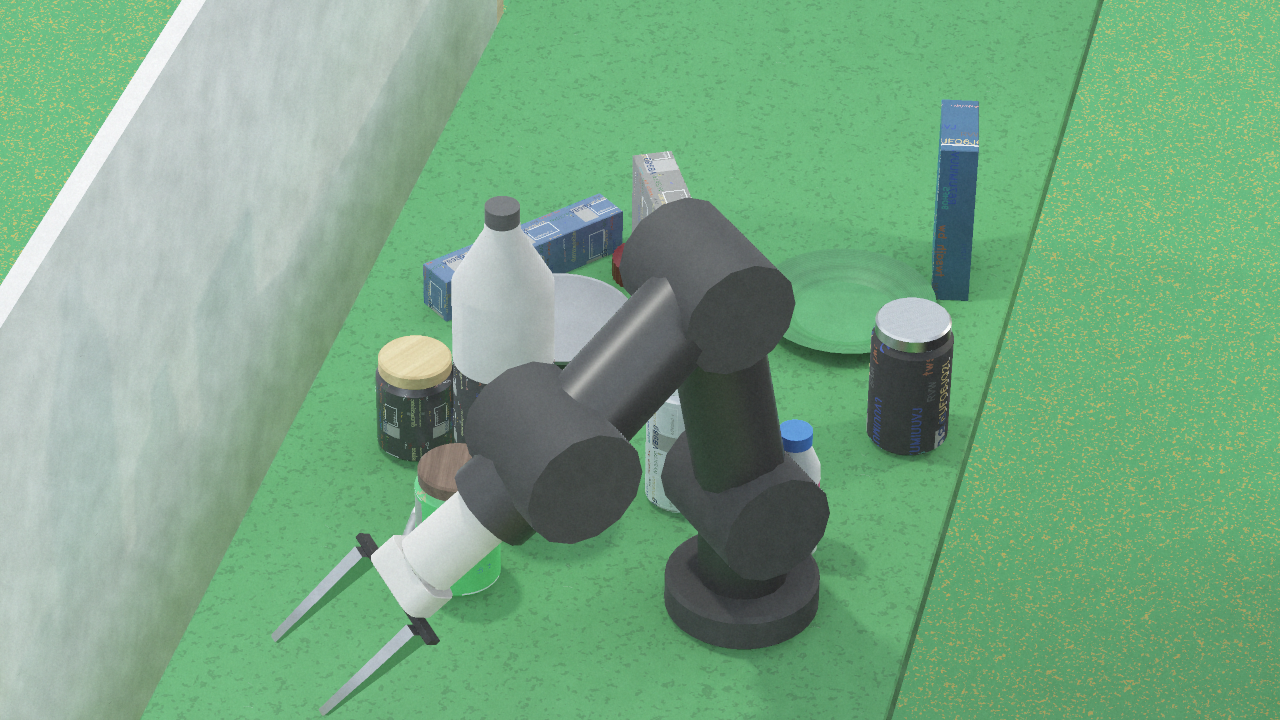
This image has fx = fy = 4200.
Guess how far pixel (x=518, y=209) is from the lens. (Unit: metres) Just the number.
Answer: 3.53
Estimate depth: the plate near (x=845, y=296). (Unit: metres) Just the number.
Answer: 3.96
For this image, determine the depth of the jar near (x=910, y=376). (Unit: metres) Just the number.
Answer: 3.71
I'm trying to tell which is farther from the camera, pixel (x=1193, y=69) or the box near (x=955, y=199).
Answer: pixel (x=1193, y=69)
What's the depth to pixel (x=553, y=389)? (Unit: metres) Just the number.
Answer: 3.28
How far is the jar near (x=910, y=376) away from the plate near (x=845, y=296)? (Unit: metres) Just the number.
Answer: 0.27
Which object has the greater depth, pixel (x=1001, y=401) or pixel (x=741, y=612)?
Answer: pixel (x=1001, y=401)
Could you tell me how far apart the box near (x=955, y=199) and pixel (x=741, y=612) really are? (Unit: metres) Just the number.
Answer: 0.55
